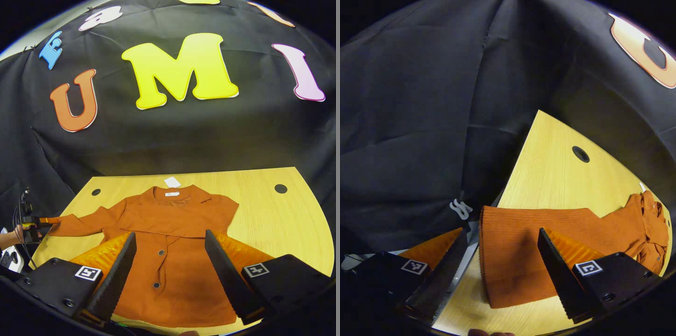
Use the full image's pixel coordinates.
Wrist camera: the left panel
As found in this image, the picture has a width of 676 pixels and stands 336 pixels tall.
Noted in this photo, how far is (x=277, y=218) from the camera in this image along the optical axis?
0.369 m

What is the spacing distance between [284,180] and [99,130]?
84.4cm

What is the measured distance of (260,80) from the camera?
0.371m

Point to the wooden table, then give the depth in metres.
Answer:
(280, 219), 0.359 metres

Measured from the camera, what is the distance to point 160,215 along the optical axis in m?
0.491

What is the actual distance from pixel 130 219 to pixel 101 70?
2.214 feet

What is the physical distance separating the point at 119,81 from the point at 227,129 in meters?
0.470

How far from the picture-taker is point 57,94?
0.510 metres

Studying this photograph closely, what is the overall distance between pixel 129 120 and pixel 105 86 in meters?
0.198

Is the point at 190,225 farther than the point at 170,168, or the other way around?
the point at 170,168

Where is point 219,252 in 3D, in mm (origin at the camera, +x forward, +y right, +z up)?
(100, 42, -77)

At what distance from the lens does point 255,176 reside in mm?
573

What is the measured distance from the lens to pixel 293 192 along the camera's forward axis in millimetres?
432

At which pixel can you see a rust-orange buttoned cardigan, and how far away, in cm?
(172, 261), 32.6 cm

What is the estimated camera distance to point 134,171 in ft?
2.381

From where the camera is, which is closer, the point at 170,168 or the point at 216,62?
the point at 216,62

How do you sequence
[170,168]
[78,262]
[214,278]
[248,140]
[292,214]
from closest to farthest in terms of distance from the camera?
[78,262], [214,278], [292,214], [248,140], [170,168]

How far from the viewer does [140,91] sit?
48.9 centimetres

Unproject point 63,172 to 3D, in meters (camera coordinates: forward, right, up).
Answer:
(0.806, -0.681, -0.028)

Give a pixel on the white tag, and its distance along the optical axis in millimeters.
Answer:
(172, 182), 655 millimeters
